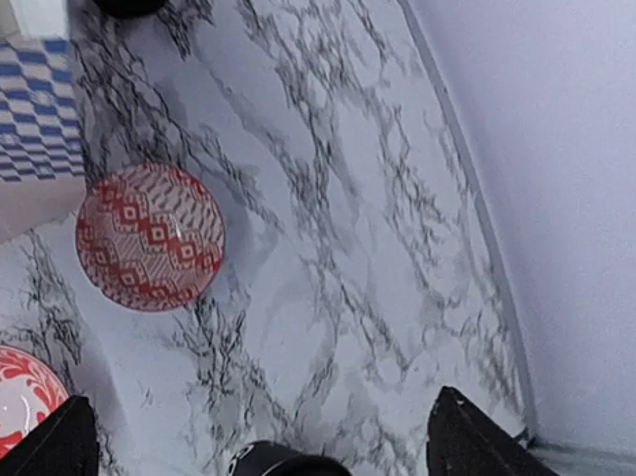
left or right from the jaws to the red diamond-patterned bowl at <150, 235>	Left.
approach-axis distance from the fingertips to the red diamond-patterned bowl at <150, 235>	11.1in.
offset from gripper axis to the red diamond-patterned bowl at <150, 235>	Left 3.7in and down 4.9in.
